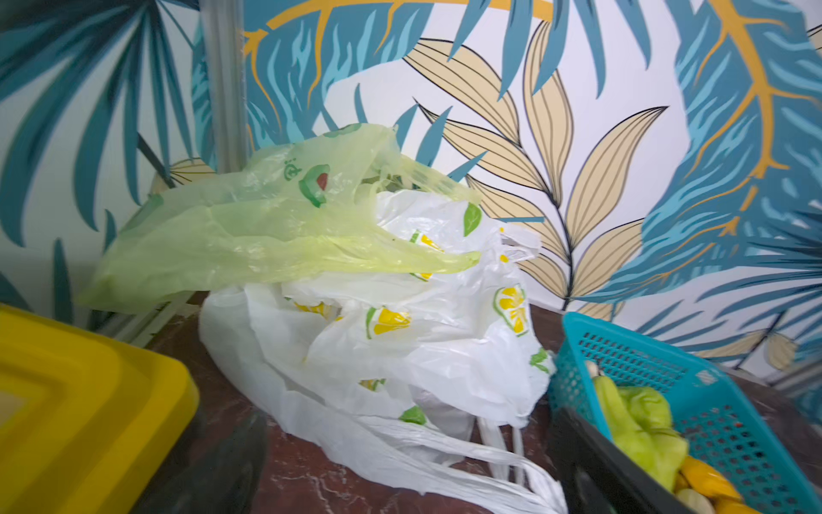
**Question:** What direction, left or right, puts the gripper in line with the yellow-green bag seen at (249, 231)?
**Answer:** left

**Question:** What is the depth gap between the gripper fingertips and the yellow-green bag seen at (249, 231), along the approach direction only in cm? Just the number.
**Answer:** 17.8

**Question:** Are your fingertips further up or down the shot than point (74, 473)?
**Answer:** up

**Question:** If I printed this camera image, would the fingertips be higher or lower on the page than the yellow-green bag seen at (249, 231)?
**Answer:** lower

